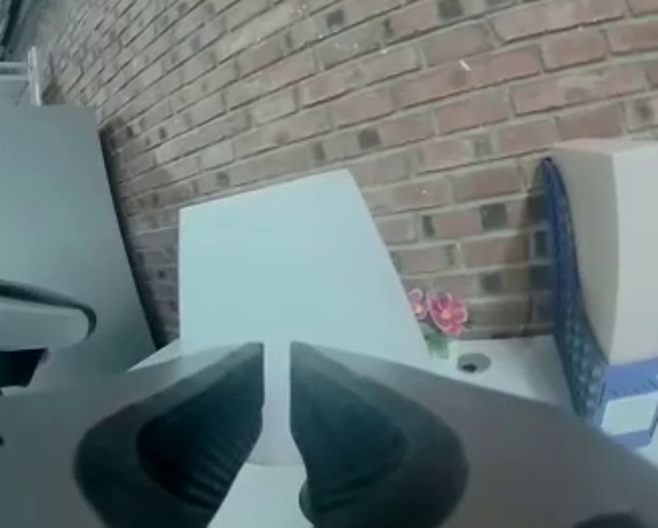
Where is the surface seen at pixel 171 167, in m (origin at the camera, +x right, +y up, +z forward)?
(-0.427, 0.253, 0.723)

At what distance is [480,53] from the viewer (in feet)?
1.293

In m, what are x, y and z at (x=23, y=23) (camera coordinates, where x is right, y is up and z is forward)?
(-1.830, 1.378, 0.882)

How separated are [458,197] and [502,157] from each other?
0.097 metres

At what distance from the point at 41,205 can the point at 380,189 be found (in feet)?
2.791

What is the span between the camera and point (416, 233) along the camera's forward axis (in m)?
0.547

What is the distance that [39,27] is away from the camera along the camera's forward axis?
812 mm

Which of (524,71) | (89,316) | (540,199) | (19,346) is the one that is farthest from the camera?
(540,199)

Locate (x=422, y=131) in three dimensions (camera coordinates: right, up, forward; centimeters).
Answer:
(16.3, 21.6, 47.6)

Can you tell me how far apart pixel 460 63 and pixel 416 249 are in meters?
0.328

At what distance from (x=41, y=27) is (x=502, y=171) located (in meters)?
2.025

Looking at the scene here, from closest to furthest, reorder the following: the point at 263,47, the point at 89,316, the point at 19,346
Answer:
1. the point at 19,346
2. the point at 89,316
3. the point at 263,47

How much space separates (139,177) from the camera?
792 millimetres

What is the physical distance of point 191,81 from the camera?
0.603 metres

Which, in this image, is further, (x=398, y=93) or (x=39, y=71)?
(x=39, y=71)

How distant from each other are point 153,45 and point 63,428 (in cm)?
94.1

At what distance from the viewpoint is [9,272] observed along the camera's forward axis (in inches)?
20.13

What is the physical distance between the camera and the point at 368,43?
0.446m

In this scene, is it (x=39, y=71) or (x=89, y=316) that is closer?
(x=89, y=316)

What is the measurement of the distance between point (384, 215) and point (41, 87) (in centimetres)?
153.5

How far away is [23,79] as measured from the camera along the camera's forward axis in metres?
0.771

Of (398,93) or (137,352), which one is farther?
(137,352)

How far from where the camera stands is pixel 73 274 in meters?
0.675
